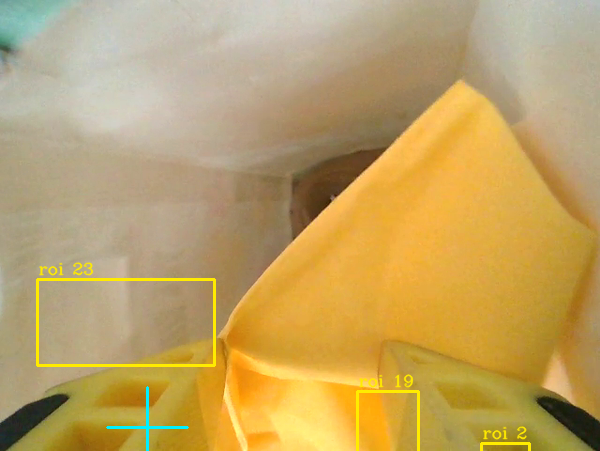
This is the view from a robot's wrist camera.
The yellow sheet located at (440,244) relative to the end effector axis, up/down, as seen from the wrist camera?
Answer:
Up 2.8 centimeters.
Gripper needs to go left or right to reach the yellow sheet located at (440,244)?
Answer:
Right.
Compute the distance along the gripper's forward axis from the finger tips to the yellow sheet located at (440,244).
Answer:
1.0 centimeters.
